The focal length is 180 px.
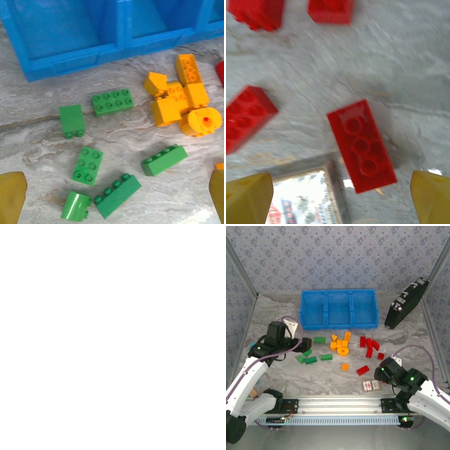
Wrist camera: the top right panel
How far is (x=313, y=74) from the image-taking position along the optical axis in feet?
0.53

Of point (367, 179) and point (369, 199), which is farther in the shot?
point (369, 199)

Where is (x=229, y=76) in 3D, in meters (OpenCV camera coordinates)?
(-0.108, -0.035, 0.181)

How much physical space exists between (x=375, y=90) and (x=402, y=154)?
5.7cm

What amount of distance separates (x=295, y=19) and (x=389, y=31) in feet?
0.28

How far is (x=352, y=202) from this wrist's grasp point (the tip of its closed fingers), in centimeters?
7.7

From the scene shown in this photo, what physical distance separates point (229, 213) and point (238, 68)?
0.15m

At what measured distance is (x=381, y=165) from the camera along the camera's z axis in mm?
132

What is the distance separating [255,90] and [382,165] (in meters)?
0.12

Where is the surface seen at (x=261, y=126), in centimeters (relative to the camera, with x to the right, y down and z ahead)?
(-7.1, 1.3, 16.9)

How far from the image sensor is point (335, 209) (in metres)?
0.14

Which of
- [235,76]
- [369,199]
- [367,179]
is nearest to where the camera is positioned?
[367,179]

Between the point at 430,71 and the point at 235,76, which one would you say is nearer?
the point at 430,71

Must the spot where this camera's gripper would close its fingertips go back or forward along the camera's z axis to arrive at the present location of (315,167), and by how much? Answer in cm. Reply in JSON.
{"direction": "forward", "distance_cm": 5.8}

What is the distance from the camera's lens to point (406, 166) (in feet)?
0.48

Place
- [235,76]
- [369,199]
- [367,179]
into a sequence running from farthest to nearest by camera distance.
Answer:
[235,76] → [369,199] → [367,179]

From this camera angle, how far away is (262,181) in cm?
8.5

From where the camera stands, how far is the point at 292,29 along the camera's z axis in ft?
0.54

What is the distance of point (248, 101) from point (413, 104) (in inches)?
5.39

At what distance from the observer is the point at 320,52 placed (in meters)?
0.16

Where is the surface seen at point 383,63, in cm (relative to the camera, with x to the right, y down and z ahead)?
(3.7, -4.0, 14.9)

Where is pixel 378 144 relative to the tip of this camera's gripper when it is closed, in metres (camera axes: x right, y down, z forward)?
(0.028, -0.012, 0.041)

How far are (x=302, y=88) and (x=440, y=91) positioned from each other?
114mm

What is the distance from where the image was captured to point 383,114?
0.492 ft

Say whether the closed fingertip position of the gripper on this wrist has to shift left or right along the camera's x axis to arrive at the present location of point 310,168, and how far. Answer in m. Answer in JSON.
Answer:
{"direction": "left", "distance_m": 0.025}

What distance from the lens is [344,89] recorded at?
0.513 feet
